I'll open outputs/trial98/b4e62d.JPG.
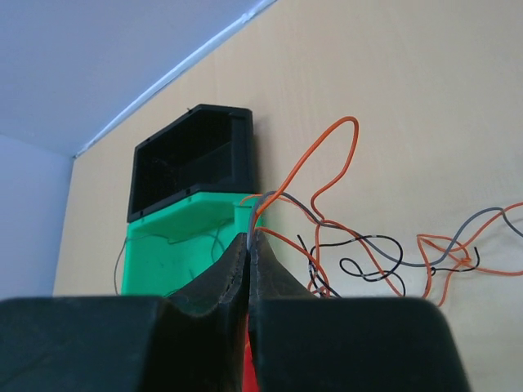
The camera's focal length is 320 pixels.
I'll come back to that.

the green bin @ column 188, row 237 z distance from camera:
0.449 meters
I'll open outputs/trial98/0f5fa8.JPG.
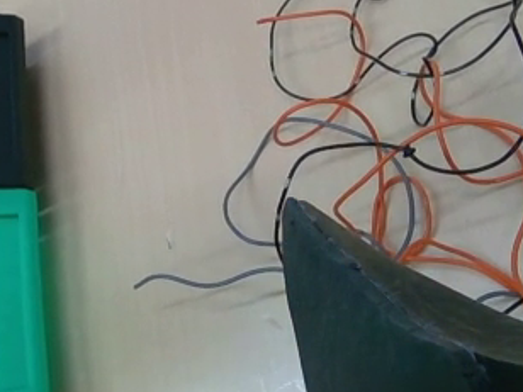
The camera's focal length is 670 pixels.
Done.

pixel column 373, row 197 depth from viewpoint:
0.290 meters
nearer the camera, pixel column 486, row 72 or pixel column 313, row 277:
pixel column 313, row 277
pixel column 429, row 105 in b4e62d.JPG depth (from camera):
0.304 meters
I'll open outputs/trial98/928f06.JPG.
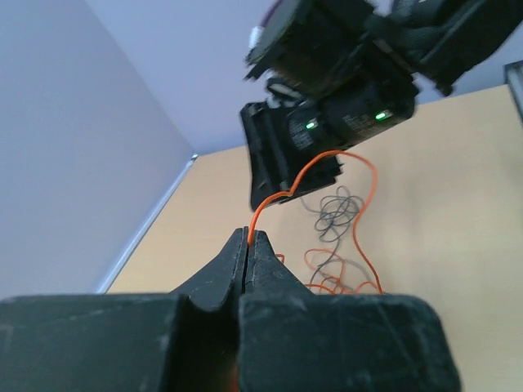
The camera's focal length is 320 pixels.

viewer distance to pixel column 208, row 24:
0.647 meters
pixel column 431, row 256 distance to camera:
0.379 meters
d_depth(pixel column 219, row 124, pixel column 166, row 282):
0.257 meters
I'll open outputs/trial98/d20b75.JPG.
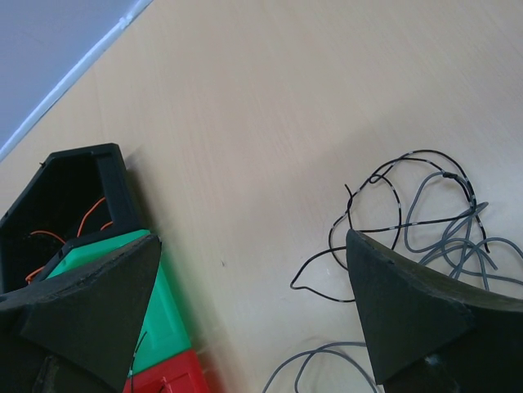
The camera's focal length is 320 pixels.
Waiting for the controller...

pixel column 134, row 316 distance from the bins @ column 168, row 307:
0.172 meters
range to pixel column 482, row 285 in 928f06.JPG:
0.330 meters
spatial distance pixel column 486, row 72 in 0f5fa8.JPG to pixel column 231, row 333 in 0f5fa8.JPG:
0.153 meters
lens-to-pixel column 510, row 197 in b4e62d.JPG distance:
0.246 meters
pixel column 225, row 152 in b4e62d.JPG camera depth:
0.458 meters
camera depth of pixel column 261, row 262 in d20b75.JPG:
0.274 meters
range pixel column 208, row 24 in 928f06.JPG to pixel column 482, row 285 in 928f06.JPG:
0.646 meters
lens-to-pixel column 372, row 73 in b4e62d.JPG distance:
0.353 meters
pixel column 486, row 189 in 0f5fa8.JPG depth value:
0.269 meters
